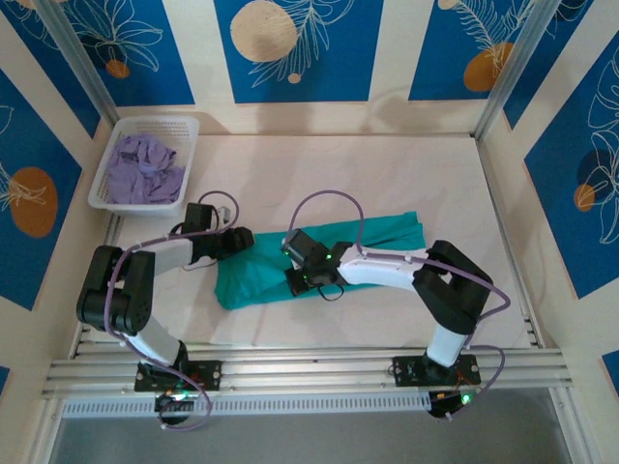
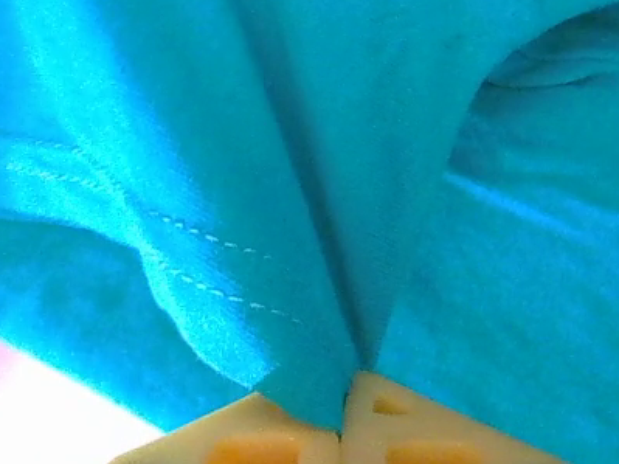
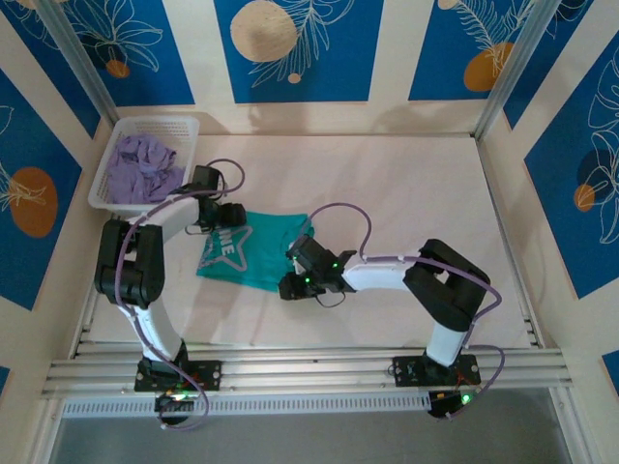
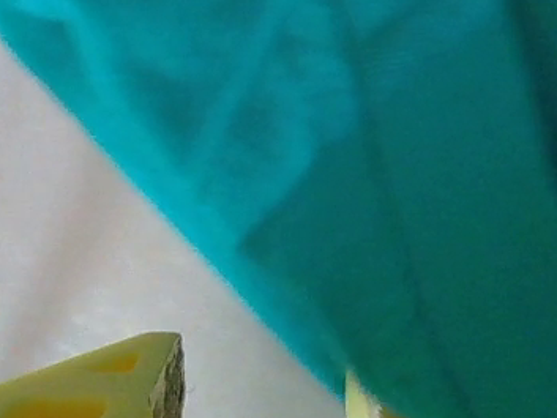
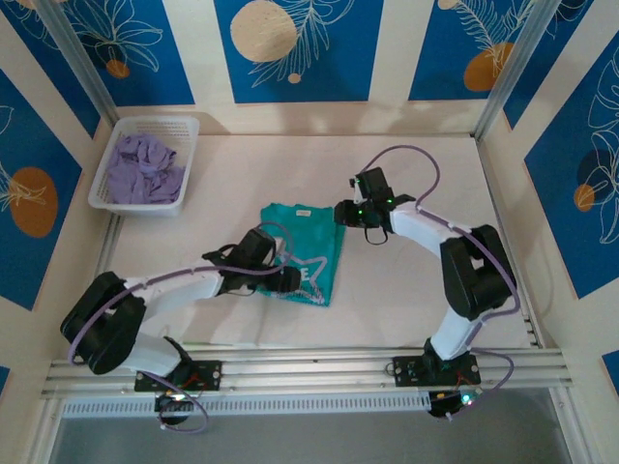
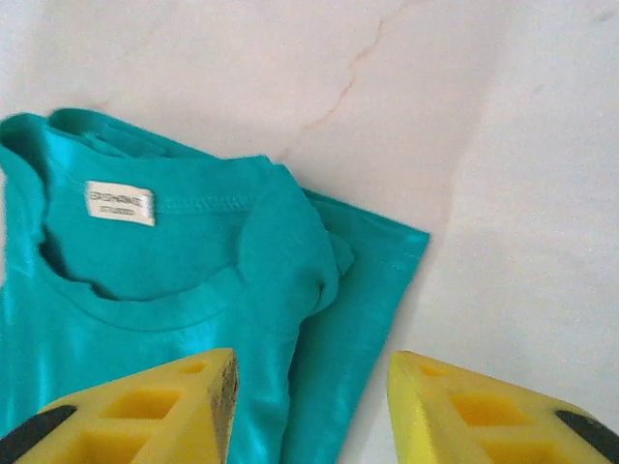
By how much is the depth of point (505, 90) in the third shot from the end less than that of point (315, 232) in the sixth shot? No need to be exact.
7 centimeters.

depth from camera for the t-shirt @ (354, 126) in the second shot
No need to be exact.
10 centimeters.

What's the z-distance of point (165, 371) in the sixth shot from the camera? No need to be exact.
8 centimeters.

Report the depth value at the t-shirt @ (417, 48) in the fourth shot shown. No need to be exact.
8 centimeters.

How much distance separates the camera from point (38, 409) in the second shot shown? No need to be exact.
15 centimeters.

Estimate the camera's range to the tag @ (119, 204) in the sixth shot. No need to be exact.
18 centimeters.

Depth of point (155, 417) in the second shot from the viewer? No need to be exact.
13 centimeters.

